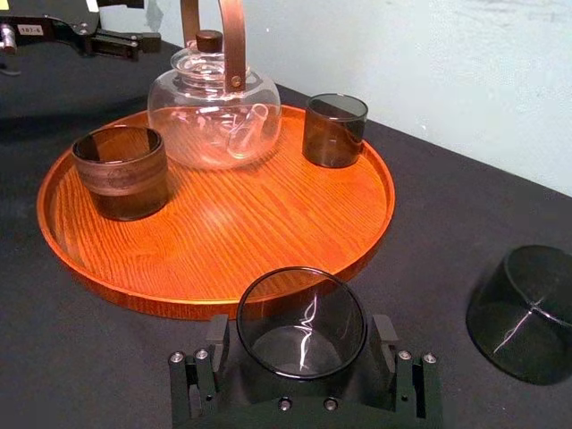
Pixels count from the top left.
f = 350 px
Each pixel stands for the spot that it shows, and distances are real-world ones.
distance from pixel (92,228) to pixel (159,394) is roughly 16 centimetres
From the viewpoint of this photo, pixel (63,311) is 23 centimetres away.
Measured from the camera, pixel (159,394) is 20 centimetres away.
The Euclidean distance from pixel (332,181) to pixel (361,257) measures 12 centimetres.
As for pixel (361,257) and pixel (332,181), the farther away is pixel (332,181).
